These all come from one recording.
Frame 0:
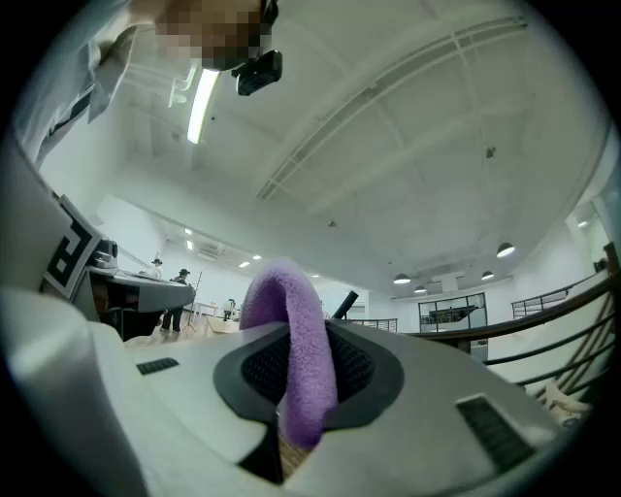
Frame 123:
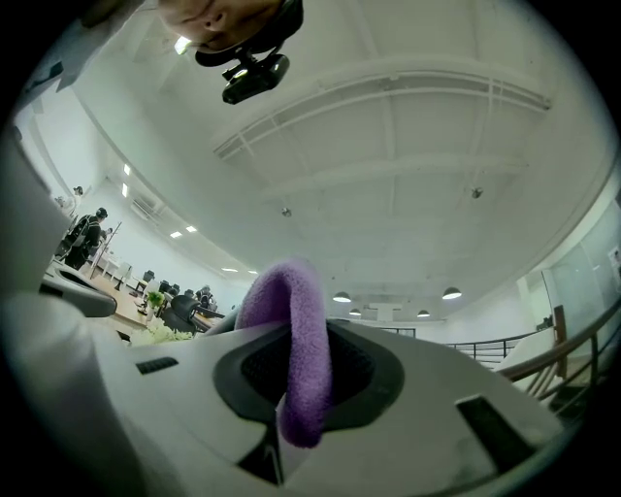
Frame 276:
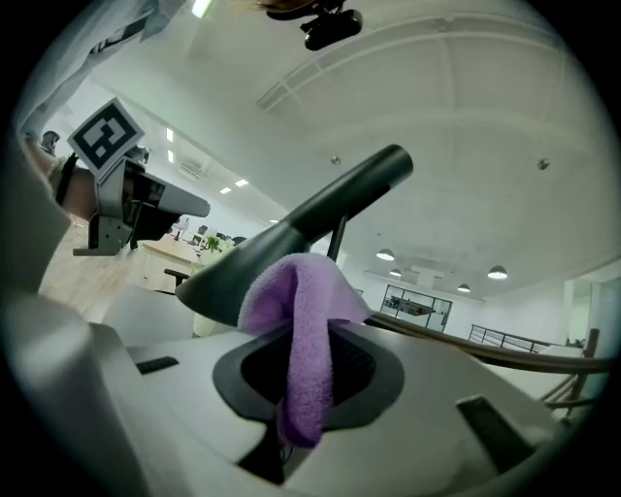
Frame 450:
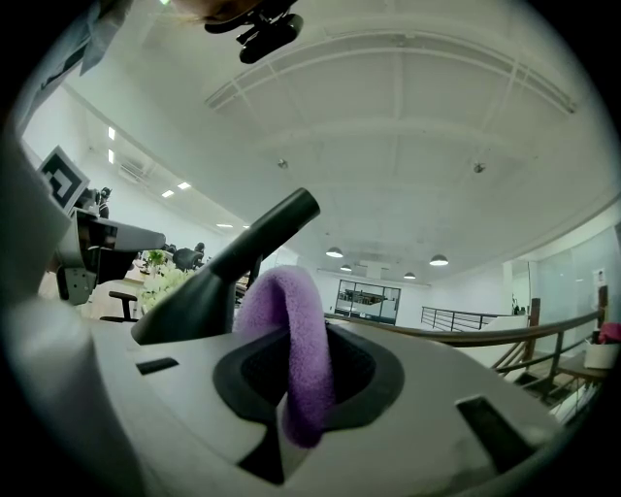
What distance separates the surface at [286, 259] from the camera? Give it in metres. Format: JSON {"answer_m": 6.23}
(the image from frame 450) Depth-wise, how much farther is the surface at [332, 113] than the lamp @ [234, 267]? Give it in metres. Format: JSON {"answer_m": 1.65}
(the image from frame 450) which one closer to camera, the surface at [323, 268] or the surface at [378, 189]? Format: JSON {"answer": "surface at [378, 189]"}
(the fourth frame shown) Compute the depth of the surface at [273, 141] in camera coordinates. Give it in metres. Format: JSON {"answer_m": 2.48}
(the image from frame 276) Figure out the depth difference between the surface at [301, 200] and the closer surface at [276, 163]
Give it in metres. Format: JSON {"answer_m": 0.69}
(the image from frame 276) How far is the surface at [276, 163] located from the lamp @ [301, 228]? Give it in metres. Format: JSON {"answer_m": 2.95}
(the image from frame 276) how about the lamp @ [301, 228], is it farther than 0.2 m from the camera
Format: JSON {"answer": false}
